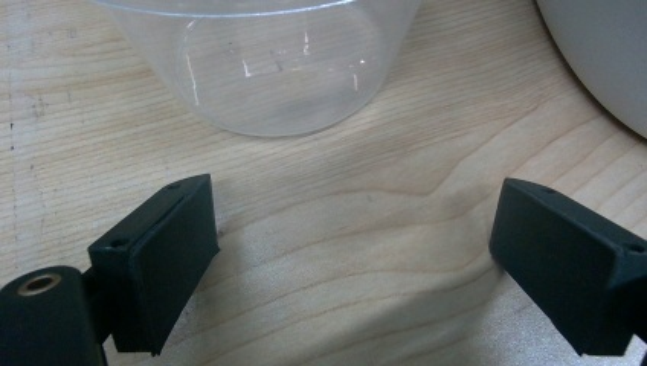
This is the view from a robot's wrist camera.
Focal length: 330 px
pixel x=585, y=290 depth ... 2.5 inches
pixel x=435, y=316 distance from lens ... 3.7 inches
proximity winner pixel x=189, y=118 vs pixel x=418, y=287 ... Pixel x=418, y=287
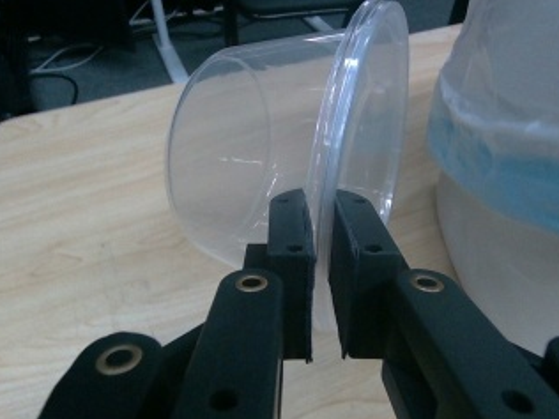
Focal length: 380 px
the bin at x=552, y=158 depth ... 4.6 inches
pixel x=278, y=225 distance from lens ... 3.6 inches
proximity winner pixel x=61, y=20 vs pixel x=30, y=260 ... Pixel x=30, y=260
